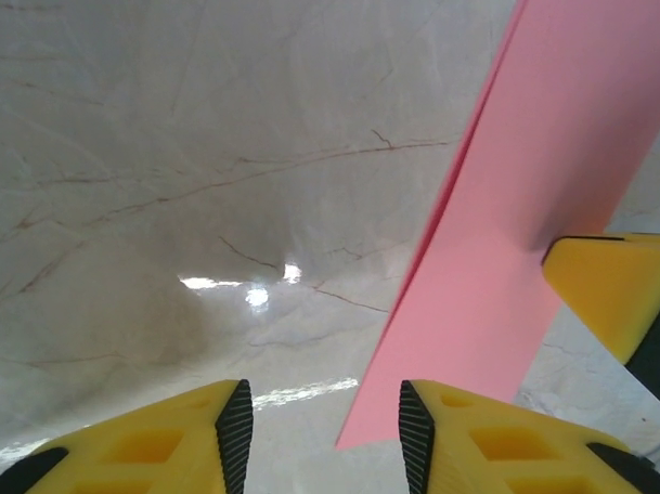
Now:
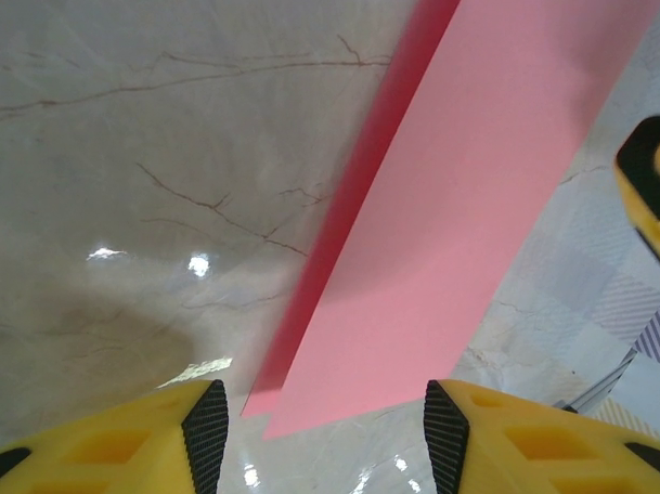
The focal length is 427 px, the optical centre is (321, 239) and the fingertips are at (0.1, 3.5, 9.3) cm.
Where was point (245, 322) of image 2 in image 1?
[299, 358]
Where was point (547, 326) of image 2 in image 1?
[602, 369]
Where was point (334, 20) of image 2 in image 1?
[368, 119]
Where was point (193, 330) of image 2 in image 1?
[257, 364]
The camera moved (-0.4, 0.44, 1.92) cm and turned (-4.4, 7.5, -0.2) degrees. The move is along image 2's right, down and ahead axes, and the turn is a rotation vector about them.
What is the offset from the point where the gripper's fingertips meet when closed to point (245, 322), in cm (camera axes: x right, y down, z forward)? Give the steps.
Same point in image 1: (299, 358)
Lens distortion: small
With the camera's turn undone = (299, 358) rotated by (4.4, -7.5, 0.2) degrees = (243, 325)
Shift in y = 325 - 322 = 3 px, too small to triangulate
Depth by eye: about 9.8 cm
Right of the camera = (x - centre x) * depth / focal length = (245 - 321) * 9.8 / 427 = -1.7 cm
Down from the camera = (y - centre y) * depth / focal length = (322 - 239) * 9.8 / 427 = 1.9 cm
From the fingertips = (right, down, depth) - fingertips = (-1.7, 1.9, 9.8) - (0.1, 3.5, 9.3) = (-1.8, -1.6, 0.5) cm
Between the fingers? maybe
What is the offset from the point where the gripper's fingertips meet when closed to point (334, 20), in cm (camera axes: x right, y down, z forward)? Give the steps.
Same point in image 1: (368, 119)
Lens distortion: small
With the camera's turn undone = (368, 119) rotated by (4.4, -7.5, 0.2) degrees = (313, 84)
Shift in y = 84 - 20 = 64 px
Pixels from centre = 84 - 239 = -155 px
Depth = (focal length * move down - pixels from centre * move ahead) / shift = (427 * 0.44 - (-155) * 1.92) / 64 = (187.88 - (-297.6)) / 64 = 485.48 / 64 = 7.6 cm
Right of the camera = (x - centre x) * depth / focal length = (334 - 321) * 7.6 / 427 = 0.2 cm
Down from the camera = (y - centre y) * depth / focal length = (20 - 239) * 7.6 / 427 = -3.9 cm
From the fingertips = (right, down, depth) - fingertips = (0.2, -3.9, 7.6) - (0.1, 3.5, 9.3) = (0.1, -7.4, -1.7) cm
Between the fingers? no
